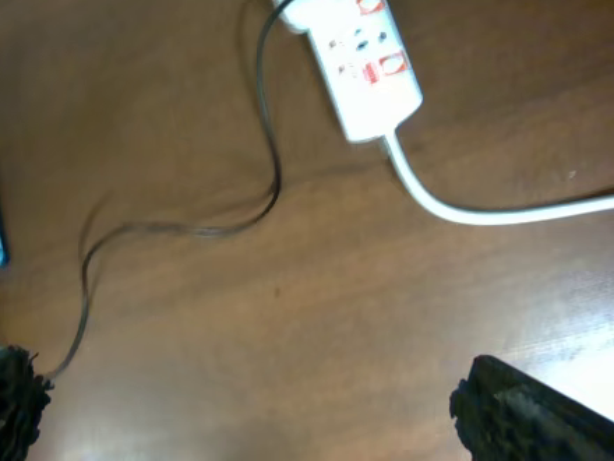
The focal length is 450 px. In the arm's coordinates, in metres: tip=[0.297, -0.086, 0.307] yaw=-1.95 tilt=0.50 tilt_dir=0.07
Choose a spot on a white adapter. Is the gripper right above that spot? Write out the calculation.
White adapter: pixel (338, 11)
Where the gripper would land: (336, 253)
Error right in the picture ≈ 0.004 m
Error up in the picture ≈ 0.204 m
Picture right, in the arm's axes = (cos(yaw), sin(yaw)) = (cos(-1.95), sin(-1.95)) = (-0.370, -0.929)
Picture up, in the arm's axes = (-sin(yaw), cos(yaw)) = (0.929, -0.370)
Move = error right × picture right + error up × picture up = 0.004 × (-0.370, -0.929) + 0.204 × (0.929, -0.370) = (0.188, -0.079) m
New position = tip + move = (0.297, -0.086) + (0.188, -0.079) = (0.485, -0.165) m
Distance to move = √(0.188² + (-0.079)²) = 0.204 m
Lined up (within 0.02 m)? 0.204 ≥ 0.02, so no
